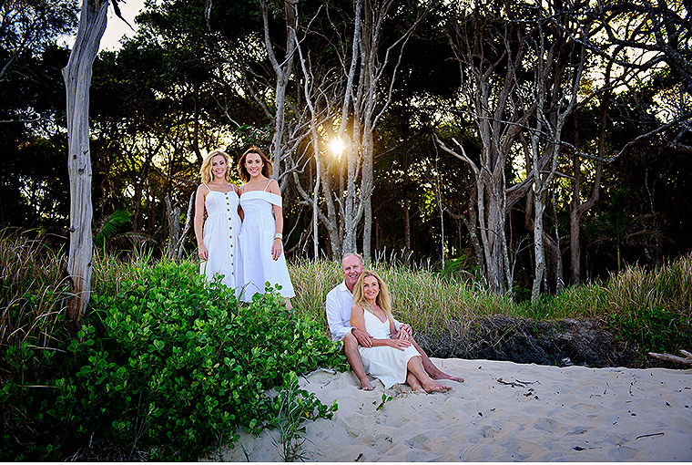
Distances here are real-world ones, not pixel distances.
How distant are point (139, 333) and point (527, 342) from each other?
17.1 ft

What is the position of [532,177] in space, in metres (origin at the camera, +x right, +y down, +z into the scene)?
(4.29, -1.27, 11.12)

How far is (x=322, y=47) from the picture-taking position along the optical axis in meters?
12.6

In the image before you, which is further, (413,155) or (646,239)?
(413,155)

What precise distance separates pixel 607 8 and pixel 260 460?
8.51m

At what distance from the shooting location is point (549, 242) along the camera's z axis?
40.7 feet

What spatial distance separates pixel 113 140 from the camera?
51.2ft

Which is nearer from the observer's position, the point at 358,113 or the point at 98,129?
the point at 358,113

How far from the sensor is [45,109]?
13.0 m

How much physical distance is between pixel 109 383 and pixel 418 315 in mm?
4321

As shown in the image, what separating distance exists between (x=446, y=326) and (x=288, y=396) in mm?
3424

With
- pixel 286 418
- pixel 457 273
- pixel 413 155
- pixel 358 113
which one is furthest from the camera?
pixel 413 155

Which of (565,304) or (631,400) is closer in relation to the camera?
(631,400)

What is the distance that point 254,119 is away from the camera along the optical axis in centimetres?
1586

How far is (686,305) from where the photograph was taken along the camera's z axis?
6.81 metres

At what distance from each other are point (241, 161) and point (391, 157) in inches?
468

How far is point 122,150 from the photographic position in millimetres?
16734

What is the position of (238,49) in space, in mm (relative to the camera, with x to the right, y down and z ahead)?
(-2862, -4843, 12797)

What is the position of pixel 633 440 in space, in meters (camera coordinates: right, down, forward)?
(1.79, 1.30, 3.01)

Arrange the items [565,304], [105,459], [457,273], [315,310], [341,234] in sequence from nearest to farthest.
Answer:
1. [105,459]
2. [315,310]
3. [565,304]
4. [457,273]
5. [341,234]

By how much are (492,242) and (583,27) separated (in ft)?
15.9

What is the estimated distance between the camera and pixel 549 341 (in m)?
6.71

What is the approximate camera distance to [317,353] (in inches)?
161
